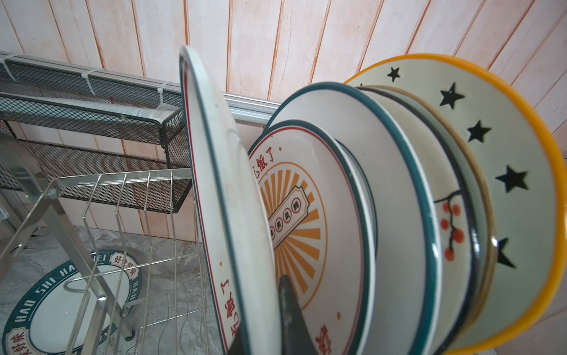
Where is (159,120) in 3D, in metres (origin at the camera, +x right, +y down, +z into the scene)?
(-0.128, -0.058, 0.226)

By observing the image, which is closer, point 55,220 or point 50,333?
point 55,220

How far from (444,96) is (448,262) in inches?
4.11

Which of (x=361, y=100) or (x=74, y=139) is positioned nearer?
(x=361, y=100)

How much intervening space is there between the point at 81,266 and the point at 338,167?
0.322m

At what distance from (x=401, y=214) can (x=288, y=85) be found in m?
0.314

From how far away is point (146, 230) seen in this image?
0.550 meters

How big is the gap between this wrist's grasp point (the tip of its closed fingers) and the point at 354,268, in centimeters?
4.1

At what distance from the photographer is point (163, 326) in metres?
0.396

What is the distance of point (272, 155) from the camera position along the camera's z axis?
0.605ft

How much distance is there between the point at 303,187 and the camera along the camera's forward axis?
14.6 cm

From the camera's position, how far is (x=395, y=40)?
0.315m

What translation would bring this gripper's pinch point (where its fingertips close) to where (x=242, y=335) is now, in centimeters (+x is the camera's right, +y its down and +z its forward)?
(-1.0, -0.6, -3.5)

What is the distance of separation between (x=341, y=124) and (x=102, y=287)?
371 millimetres

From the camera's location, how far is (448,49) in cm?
32.0

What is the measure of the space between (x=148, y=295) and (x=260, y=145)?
44.3cm

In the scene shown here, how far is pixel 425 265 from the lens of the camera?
76mm

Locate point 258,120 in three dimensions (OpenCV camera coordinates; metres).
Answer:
(-0.024, -0.090, 0.355)

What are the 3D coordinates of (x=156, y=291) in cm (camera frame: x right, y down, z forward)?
(-25.8, 24.3, 44.3)

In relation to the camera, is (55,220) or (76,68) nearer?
(55,220)

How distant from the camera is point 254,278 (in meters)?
0.064

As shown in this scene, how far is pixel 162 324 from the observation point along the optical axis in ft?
1.305

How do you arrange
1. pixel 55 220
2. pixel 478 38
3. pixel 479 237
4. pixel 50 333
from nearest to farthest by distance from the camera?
1. pixel 479 237
2. pixel 55 220
3. pixel 478 38
4. pixel 50 333

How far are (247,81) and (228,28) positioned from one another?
3.00 inches

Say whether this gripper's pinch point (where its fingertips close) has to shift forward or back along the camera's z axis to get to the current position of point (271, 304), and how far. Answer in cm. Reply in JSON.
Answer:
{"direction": "back", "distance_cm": 2.9}

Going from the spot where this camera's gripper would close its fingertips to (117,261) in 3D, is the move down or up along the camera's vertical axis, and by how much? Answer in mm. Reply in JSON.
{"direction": "down", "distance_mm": 140}

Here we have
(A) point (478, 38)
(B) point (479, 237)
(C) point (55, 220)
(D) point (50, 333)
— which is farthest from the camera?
(D) point (50, 333)
